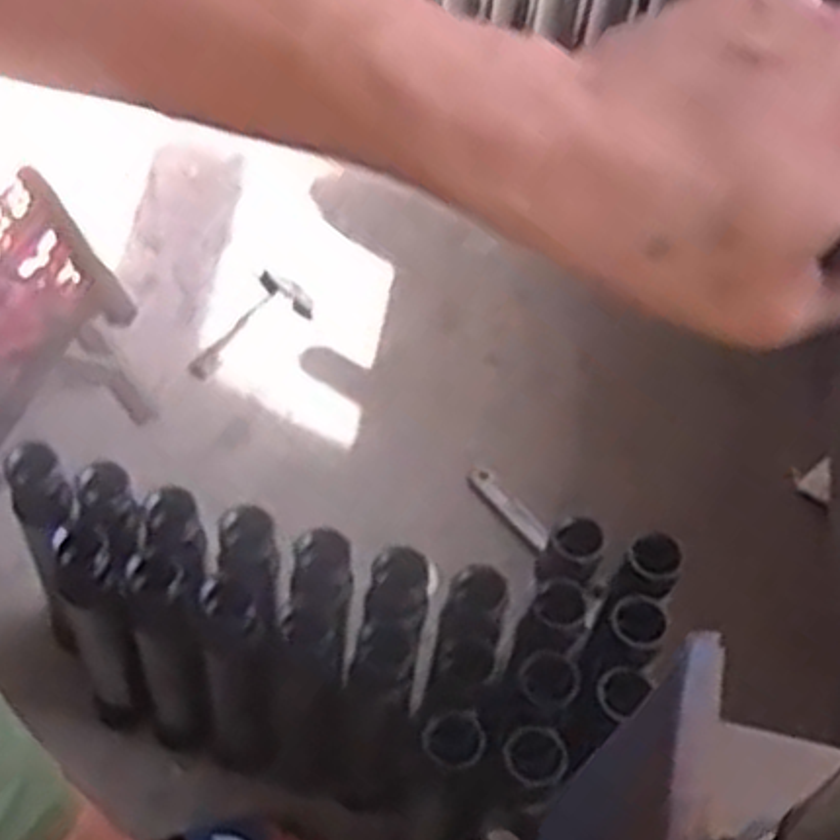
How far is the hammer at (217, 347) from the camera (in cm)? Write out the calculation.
Edges: (285, 278), (204, 380)
Real size parallel to the image plane ≈ 18.6 cm
Size in the image = √((285 − 204)² + (380 − 278)²) = 130 px
Focal length ≈ 1280 px
Distance from the camera = focal length × real size ÷ size in the image = 1280 × 18.6 ÷ 130 = 183.1 cm
